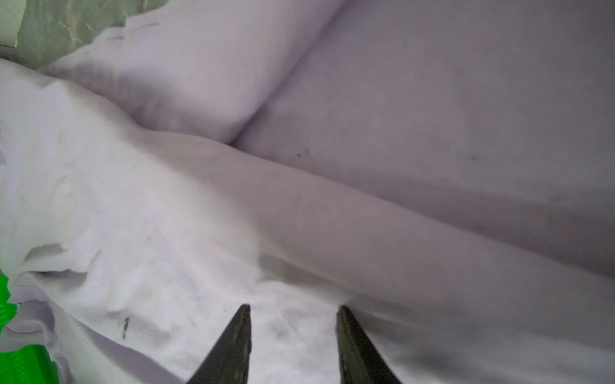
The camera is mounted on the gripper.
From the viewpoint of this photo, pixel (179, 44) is 11.1cm away.
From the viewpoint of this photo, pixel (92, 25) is 14.2cm away.
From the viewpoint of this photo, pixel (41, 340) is 30.0cm away.
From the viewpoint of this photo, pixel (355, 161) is 8.5cm away.
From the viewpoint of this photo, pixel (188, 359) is 15.5cm away.
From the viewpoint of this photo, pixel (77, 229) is 19.4cm away.
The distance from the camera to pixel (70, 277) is 22.1cm.
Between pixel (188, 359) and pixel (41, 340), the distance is 32.4cm.
